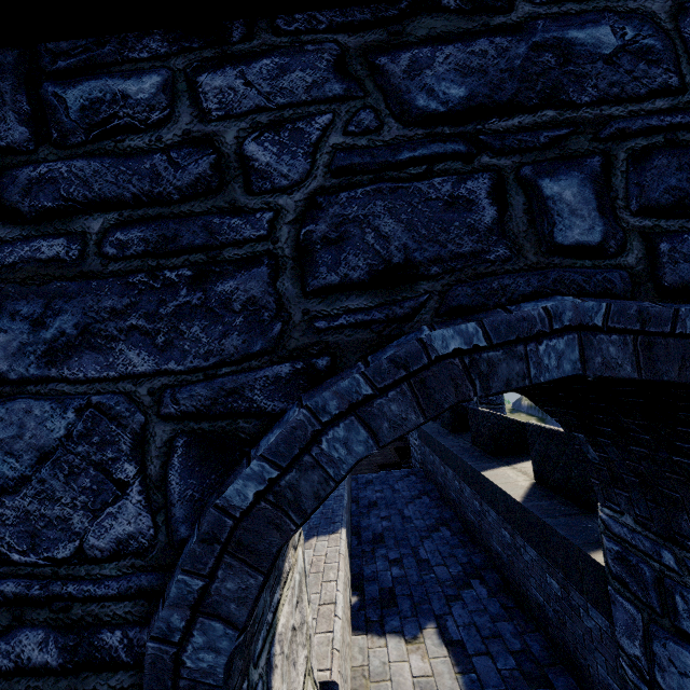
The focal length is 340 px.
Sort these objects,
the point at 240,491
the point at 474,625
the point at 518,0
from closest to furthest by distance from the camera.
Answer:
1. the point at 240,491
2. the point at 518,0
3. the point at 474,625

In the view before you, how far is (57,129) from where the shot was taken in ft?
4.96

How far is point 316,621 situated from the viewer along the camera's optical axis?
392 centimetres

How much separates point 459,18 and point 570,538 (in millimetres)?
4742

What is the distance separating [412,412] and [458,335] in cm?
34

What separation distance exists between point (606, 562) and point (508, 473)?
304 centimetres

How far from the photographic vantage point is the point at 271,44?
1524mm

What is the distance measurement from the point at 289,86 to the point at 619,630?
493 cm

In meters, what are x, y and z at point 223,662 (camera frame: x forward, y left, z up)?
(1.21, 0.43, -1.12)

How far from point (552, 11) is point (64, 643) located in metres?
3.28

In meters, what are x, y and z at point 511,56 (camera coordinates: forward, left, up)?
(1.50, -0.72, 1.25)

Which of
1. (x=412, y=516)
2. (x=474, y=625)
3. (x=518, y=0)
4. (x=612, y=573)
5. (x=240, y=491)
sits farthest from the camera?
(x=412, y=516)

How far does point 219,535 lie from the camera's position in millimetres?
1252

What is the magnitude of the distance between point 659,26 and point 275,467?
2.45 metres

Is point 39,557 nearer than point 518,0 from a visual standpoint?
Yes

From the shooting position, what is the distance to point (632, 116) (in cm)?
146

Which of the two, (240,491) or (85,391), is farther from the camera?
(85,391)

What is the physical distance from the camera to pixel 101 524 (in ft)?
4.47

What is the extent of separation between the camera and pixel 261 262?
1439mm

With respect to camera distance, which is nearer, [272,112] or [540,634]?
[272,112]

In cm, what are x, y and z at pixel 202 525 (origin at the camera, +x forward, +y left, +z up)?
(126, 52, -66)

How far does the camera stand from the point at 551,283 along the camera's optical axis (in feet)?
4.60

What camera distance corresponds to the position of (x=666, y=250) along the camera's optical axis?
1.41 meters
